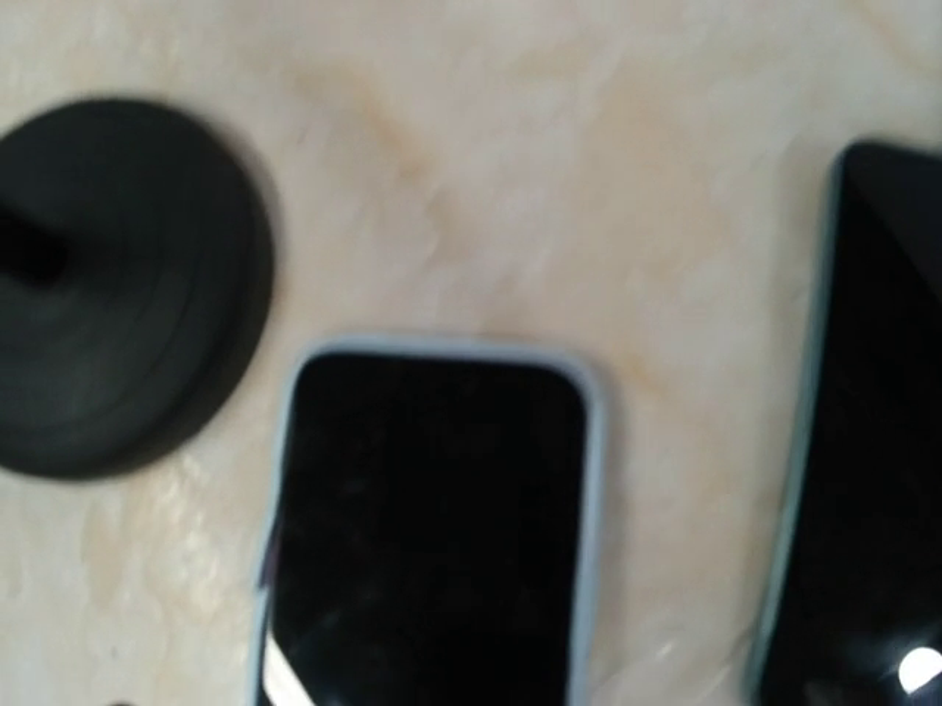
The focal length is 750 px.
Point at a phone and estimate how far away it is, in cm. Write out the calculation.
Location: (433, 567)
Endpoints: (278, 518), (597, 536)
Span in pixels = √((597 − 278)² + (536 − 518)²) = 320 px
Real span ≈ 7.3 cm
Distance from the camera = focal length × real span ÷ span in pixels = 750 × 7.3 ÷ 320 = 17.1 cm
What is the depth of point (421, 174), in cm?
19.5
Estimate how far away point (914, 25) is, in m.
0.192
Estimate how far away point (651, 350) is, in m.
0.179
